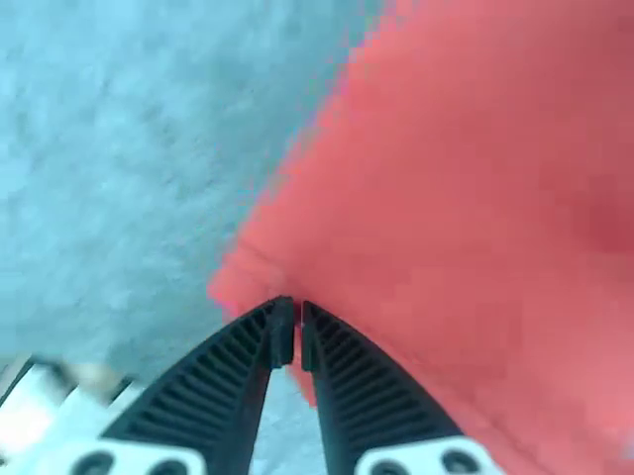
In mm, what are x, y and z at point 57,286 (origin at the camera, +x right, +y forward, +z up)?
(-137, 228, -25)

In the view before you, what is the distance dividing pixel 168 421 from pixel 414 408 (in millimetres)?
47

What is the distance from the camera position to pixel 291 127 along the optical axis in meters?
0.187

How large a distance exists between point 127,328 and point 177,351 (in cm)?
2.9

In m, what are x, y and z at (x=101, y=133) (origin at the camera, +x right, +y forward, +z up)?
(-0.096, 0.192, 0.045)

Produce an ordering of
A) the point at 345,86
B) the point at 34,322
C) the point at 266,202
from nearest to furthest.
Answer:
the point at 345,86 < the point at 266,202 < the point at 34,322

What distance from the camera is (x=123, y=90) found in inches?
7.26

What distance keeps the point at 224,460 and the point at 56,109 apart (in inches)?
6.82

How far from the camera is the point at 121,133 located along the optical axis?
0.192m

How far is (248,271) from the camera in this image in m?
0.204

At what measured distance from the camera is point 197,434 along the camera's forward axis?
8.1cm

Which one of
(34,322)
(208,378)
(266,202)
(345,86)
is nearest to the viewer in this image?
(208,378)

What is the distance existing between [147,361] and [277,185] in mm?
130

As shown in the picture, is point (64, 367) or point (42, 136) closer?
point (42, 136)

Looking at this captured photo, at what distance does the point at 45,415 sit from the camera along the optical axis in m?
0.252

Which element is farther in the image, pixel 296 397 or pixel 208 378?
pixel 296 397

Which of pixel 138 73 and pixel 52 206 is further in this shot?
pixel 52 206

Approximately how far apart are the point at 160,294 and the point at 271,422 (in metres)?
0.102

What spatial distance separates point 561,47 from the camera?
15.2 cm

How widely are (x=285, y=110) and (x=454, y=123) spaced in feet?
0.221

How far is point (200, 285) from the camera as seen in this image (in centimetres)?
22.3

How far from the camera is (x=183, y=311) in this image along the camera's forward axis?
0.757 feet

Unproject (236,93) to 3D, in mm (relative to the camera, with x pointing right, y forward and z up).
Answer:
(-37, 183, 59)
